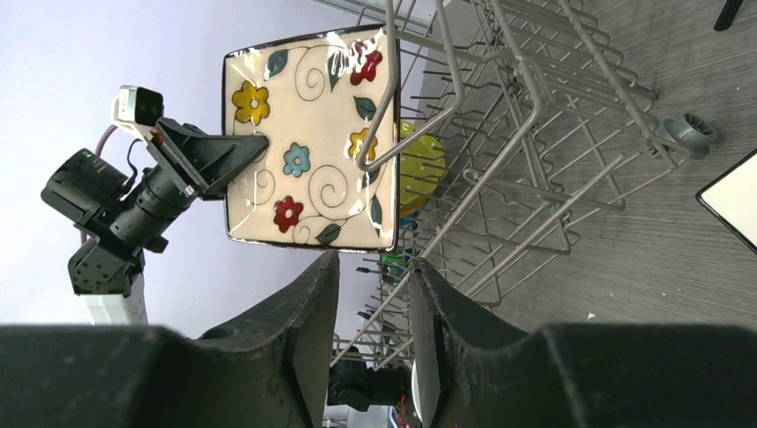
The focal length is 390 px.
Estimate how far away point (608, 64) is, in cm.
27.4
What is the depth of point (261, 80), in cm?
41.3
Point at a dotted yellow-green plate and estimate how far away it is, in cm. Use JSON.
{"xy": [421, 160], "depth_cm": 63.3}
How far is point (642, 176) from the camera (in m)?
0.32
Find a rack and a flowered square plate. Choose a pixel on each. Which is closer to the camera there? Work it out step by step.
Rack: at (544, 152), depth ≈ 44.0 cm
Flowered square plate: at (306, 82), depth ≈ 39.2 cm
Comparison: 39.2 < 44.0
Closer: flowered square plate
